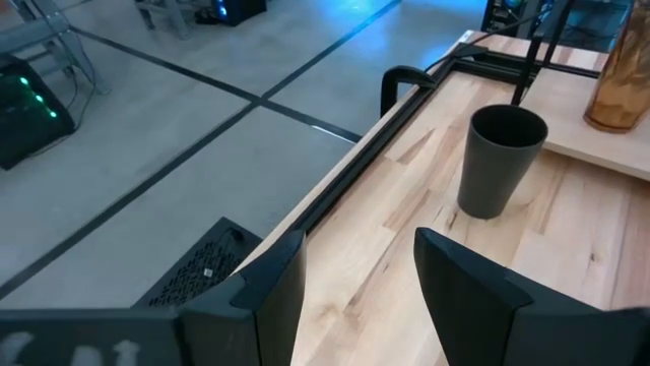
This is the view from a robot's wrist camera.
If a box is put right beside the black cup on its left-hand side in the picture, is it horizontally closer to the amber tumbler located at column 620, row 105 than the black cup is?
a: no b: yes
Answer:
a
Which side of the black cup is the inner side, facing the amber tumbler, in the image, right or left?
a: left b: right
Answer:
b
